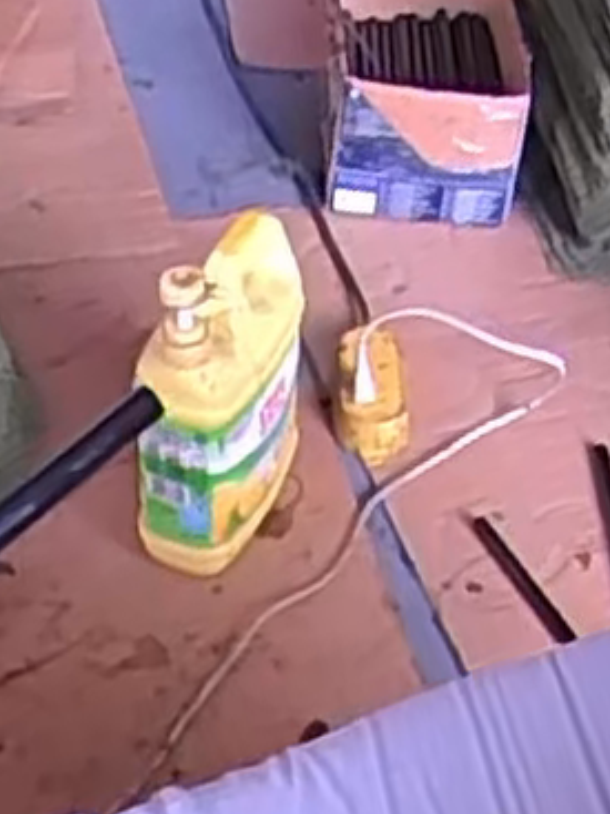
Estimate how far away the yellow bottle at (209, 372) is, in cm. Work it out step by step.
Edges: (238, 215), (219, 574)
Physical size ≈ 23.9 cm
Size in the image = √((238 − 219)² + (574 − 215)²) = 360 px
Focal length ≈ 1530 px
Depth = focal length × physical size ÷ size in the image = 1530 × 23.9 ÷ 360 = 101.6 cm
